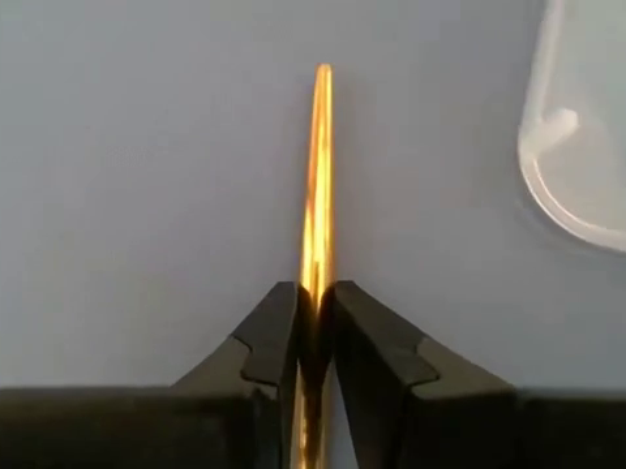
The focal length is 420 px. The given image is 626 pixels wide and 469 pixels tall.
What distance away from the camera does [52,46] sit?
0.393 feet

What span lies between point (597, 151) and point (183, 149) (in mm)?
110

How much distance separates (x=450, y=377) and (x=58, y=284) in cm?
9.9

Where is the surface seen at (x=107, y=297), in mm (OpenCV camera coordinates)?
(-55, 17, 107)

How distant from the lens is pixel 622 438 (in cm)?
3.8

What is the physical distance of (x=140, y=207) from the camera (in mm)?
112

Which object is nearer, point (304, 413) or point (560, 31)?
point (304, 413)

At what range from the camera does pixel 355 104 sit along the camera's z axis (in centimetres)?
11.9

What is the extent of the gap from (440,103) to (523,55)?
0.028 metres

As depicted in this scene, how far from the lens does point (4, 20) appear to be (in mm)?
121

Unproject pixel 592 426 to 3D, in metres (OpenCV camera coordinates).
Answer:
(0.023, 0.016, 0.038)

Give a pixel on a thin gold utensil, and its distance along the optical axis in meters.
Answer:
(316, 183), 0.110 meters

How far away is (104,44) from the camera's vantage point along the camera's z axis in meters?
0.120

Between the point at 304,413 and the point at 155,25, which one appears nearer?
the point at 304,413

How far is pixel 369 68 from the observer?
0.121m

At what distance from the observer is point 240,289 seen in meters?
0.109
